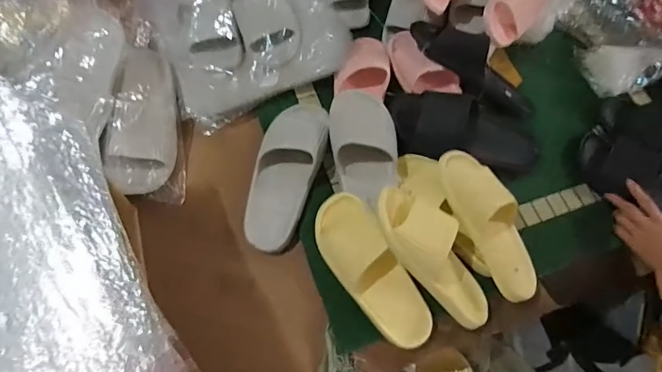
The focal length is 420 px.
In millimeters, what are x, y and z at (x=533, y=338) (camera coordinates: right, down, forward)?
(503, 380, 1041)

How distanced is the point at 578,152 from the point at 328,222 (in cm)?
53.8

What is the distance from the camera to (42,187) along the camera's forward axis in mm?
435

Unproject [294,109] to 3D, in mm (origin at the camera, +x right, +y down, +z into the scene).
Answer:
(-69, -146, 798)

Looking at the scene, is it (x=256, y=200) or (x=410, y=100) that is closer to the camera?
(x=256, y=200)

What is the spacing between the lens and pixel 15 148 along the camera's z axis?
0.443 meters

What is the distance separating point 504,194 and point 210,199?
0.493 metres

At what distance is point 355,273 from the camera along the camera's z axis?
2.084ft

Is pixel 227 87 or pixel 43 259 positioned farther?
pixel 227 87

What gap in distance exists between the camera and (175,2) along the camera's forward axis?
0.818m

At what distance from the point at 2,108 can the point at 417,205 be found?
1.711 ft

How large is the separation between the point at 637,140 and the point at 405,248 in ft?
2.017

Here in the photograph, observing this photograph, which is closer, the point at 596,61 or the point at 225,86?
the point at 225,86

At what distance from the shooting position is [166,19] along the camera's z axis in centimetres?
79.5

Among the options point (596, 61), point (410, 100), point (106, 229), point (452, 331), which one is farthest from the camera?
point (596, 61)

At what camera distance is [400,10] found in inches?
34.12

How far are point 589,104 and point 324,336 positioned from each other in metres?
0.700

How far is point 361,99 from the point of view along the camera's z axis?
75.4 centimetres

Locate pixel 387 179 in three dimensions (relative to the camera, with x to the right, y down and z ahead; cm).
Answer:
(9.6, -1.2, 71.9)

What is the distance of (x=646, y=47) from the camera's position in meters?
0.921

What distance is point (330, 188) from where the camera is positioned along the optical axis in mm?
760

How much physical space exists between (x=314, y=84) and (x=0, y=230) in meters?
0.582

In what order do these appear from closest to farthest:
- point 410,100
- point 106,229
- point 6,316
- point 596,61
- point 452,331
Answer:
1. point 6,316
2. point 106,229
3. point 452,331
4. point 410,100
5. point 596,61
